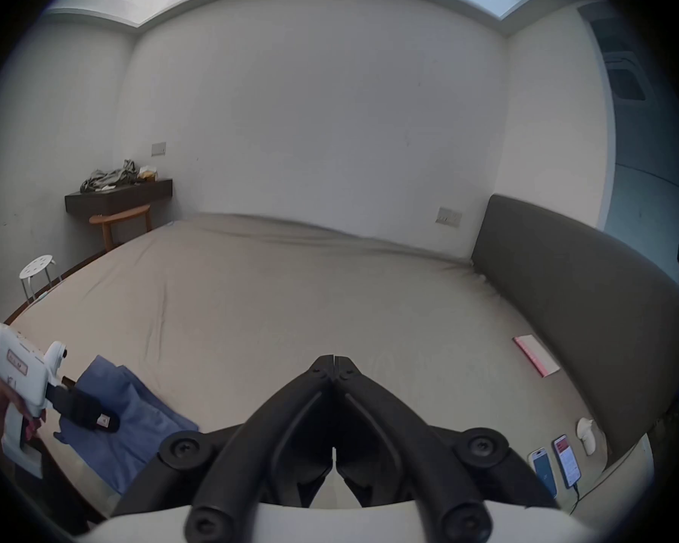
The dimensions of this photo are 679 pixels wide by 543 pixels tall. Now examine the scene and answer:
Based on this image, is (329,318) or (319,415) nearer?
(319,415)

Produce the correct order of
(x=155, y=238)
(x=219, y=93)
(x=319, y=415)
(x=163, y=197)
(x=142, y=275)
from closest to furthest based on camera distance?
(x=319, y=415) → (x=142, y=275) → (x=155, y=238) → (x=219, y=93) → (x=163, y=197)

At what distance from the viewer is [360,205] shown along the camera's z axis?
128.3 centimetres

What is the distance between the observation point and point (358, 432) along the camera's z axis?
0.070m

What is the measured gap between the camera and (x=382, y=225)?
1.331m

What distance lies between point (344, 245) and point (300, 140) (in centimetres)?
69.1

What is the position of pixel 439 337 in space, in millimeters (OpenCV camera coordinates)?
(307, 201, 599)

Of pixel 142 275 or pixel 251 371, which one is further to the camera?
pixel 142 275

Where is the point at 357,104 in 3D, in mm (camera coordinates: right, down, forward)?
(114, -968, 1008)

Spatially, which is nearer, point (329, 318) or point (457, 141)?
point (329, 318)

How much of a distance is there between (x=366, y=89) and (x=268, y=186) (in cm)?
85.8

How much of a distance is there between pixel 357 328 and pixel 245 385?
32.9cm

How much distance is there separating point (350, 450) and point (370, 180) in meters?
1.308

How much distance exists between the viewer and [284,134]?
109.7 cm

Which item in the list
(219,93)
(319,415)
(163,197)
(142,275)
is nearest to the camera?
(319,415)

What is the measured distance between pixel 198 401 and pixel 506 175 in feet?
5.716

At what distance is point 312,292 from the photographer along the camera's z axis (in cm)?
69.7

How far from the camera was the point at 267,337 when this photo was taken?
0.484 m

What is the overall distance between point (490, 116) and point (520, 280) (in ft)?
3.537

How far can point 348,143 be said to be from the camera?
1119 mm

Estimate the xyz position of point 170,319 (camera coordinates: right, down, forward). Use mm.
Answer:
(-438, 128, 441)

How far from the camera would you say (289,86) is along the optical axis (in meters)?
0.957

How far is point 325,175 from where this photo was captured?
1.207 metres
